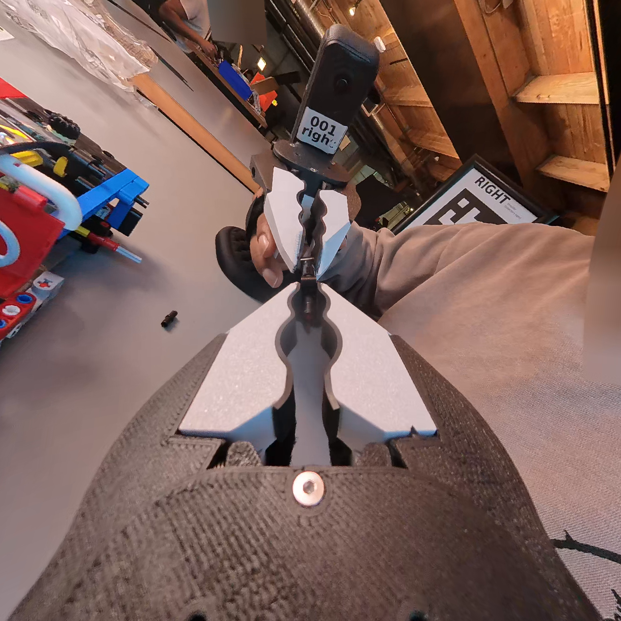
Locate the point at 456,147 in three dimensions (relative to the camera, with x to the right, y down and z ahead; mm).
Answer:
(2291, -2556, 4097)

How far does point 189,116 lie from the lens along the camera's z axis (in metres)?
0.50

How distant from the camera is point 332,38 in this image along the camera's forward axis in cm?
17.5

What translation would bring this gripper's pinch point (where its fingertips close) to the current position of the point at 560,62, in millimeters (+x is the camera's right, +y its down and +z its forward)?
(2735, -2696, 2700)

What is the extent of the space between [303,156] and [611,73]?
3.61 m

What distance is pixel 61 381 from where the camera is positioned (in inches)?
4.80

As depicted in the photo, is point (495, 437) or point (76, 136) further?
point (76, 136)

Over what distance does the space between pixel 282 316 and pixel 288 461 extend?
5.19 inches

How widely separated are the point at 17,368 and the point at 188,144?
1.697ft

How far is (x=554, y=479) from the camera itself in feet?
0.53

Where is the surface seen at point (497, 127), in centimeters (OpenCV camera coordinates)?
(251.4, -246.2, 350.1)

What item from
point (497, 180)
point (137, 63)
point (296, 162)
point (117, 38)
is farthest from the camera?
point (497, 180)

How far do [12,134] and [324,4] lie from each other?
738.6 centimetres

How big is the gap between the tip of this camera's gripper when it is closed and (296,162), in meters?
0.12

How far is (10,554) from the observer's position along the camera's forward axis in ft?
0.28

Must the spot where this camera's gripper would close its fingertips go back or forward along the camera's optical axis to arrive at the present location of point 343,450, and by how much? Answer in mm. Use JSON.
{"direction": "forward", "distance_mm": 69}

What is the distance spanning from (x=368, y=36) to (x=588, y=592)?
22.738 feet

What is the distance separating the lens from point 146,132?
1.250 feet

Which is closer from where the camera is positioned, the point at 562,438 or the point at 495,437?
the point at 495,437

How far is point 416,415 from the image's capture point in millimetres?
68

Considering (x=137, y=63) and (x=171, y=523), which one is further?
(x=137, y=63)

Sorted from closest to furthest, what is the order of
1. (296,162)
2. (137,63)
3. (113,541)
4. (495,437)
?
(113,541) < (495,437) < (296,162) < (137,63)

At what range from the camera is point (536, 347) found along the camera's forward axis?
0.21 m

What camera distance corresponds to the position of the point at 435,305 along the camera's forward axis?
11.69 inches

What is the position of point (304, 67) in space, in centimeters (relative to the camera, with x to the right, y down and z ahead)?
(-11.4, -463.5, 496.1)

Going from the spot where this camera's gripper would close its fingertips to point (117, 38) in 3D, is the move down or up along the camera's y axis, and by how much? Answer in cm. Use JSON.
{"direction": "up", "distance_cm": 42.8}

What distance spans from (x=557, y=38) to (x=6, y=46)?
4541 millimetres
